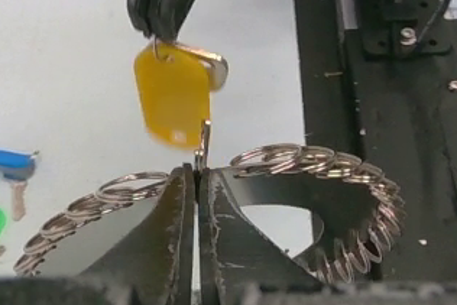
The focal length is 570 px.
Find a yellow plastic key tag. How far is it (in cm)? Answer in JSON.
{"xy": [174, 84], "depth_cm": 15.8}
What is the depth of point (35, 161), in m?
0.441
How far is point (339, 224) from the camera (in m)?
0.188
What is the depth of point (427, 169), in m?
0.409
